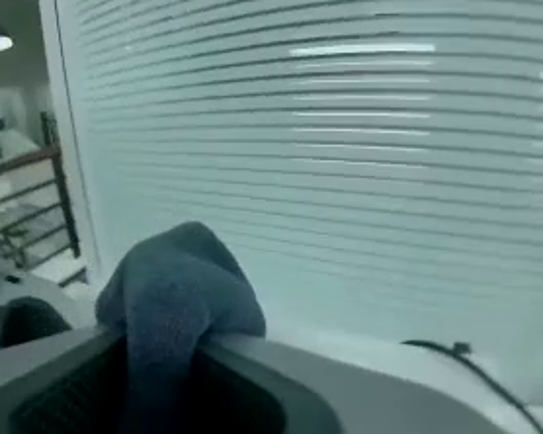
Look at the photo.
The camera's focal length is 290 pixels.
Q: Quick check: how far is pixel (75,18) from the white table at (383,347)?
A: 86.0 cm
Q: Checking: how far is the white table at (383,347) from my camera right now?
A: 54.6 cm
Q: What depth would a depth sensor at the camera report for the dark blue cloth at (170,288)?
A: 8.6 cm
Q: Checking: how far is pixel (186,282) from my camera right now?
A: 9.0 cm
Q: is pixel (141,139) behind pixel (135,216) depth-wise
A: no
